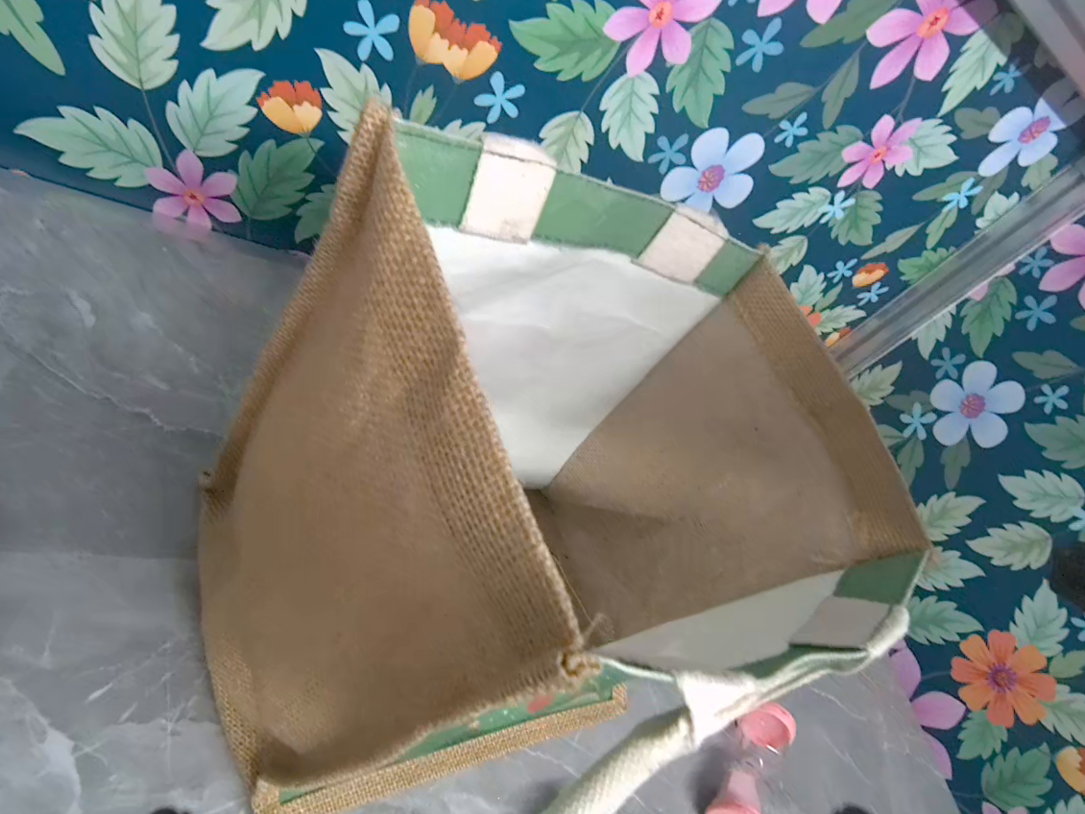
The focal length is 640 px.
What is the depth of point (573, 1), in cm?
40.7
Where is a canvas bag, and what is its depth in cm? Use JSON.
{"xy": [553, 461], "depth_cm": 47.4}
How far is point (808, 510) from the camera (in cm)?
33.7
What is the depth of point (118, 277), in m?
0.39
